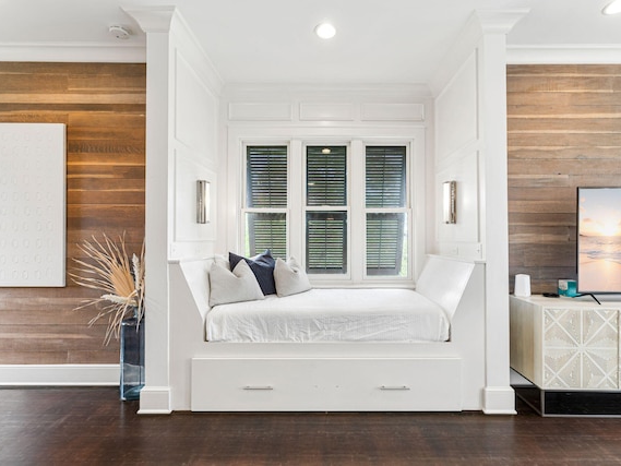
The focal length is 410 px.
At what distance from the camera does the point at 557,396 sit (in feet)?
9.90

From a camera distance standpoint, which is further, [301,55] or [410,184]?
[410,184]

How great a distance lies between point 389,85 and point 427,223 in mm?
1330

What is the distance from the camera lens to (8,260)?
335 cm

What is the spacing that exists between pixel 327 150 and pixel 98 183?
2031mm

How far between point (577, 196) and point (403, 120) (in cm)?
163

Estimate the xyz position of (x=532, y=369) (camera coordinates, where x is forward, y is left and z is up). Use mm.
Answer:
(2713, -1493, -919)

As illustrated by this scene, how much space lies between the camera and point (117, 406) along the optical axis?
291 centimetres

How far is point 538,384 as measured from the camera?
2627 millimetres

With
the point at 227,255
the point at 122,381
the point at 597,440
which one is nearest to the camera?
the point at 597,440

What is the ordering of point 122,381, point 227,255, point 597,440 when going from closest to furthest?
point 597,440 → point 122,381 → point 227,255

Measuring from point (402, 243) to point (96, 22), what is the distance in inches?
120

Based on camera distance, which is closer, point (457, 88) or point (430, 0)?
point (430, 0)

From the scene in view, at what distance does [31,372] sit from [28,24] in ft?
8.62

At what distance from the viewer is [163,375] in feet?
9.08

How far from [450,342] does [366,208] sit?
1.60 metres

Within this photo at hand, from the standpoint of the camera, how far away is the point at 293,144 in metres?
3.91

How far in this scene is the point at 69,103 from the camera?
3421mm

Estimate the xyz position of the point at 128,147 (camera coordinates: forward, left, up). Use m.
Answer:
(3.40, 1.48, 0.69)

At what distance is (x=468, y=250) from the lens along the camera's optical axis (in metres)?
2.98

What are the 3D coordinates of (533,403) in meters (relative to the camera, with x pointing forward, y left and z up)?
(2.87, -1.59, -1.21)

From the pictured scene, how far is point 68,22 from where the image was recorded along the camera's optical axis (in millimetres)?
2939

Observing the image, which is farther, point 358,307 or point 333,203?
point 333,203
